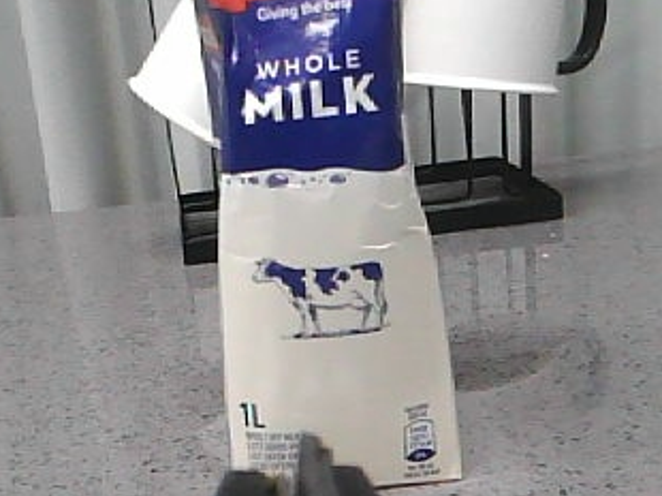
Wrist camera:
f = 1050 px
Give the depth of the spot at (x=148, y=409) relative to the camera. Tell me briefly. Around 418 mm.
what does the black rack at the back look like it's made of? It looks like it's made of black metal, with thin wire-like bars.
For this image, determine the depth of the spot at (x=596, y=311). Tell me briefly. About 481 mm.
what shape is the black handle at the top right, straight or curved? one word Curved
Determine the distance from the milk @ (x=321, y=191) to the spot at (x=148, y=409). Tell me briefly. approx 161 mm
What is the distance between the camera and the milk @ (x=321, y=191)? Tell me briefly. Looks like 297 mm.
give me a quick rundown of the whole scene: A one-litre carton of whole milk with a blue top section and a cow drawing stands on a speckled grey surface. Behind it is a black rack with white mugs or cups on it, and pale curtain-like folds fill the background. Dark gripper tips poke in at the bottom, in front of the carton.
